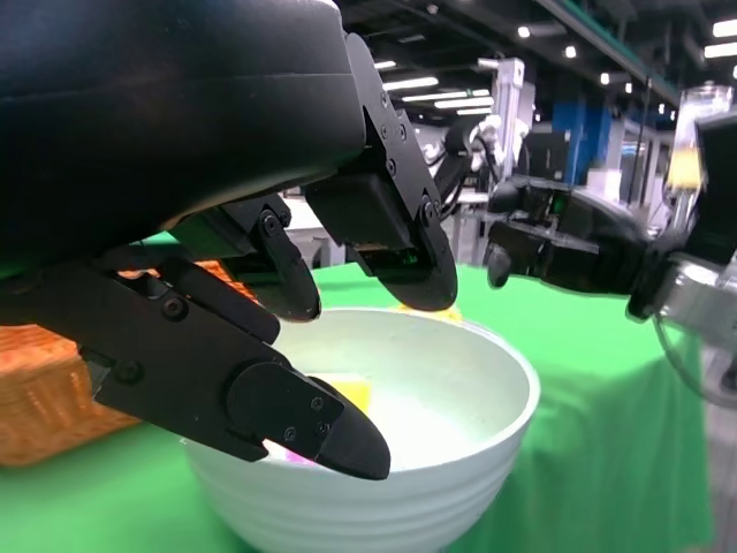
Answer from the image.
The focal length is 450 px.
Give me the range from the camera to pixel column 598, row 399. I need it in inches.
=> 16.7 inches.
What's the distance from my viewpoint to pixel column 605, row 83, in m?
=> 5.932 metres.
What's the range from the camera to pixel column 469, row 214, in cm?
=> 311.7 centimetres.
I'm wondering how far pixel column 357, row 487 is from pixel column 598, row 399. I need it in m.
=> 0.337 metres.
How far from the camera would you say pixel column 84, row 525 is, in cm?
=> 26.1 centimetres.
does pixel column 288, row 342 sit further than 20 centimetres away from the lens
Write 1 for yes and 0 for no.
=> 1
